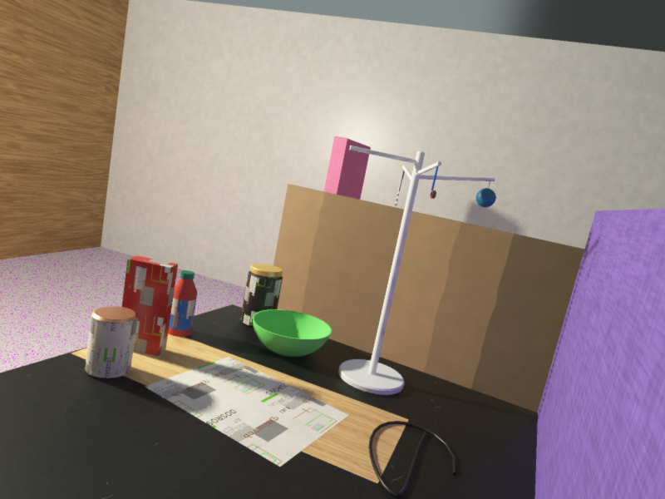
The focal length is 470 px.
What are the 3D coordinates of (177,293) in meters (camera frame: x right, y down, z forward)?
(-0.340, 0.096, 1.028)

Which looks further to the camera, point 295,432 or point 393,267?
point 393,267

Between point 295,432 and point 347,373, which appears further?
point 347,373

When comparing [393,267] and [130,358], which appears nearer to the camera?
[130,358]

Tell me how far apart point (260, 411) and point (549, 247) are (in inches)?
32.24

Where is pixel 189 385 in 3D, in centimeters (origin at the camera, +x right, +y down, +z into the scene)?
(-25.7, 24.5, 84.5)

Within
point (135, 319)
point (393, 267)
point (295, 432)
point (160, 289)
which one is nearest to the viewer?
point (295, 432)

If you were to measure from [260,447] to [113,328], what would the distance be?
0.321 m

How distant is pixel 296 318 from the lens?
117.3cm

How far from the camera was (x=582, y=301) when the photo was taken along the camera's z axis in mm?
788

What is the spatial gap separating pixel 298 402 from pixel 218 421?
0.535 feet

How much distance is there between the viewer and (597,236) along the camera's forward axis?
82.3 centimetres

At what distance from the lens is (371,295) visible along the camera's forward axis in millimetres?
1387

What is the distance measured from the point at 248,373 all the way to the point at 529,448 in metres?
0.549

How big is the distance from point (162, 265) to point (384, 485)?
21.92 inches

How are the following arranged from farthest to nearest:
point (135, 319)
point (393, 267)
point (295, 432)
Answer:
point (393, 267), point (135, 319), point (295, 432)

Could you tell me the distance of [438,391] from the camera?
103.0 cm

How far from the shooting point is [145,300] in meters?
0.916

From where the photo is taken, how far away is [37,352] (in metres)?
2.495

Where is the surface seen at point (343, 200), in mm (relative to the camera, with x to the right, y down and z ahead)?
(34, -146, 1402)

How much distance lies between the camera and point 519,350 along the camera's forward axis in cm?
122.8

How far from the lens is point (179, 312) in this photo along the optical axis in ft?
3.394

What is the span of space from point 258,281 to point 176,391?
395 mm
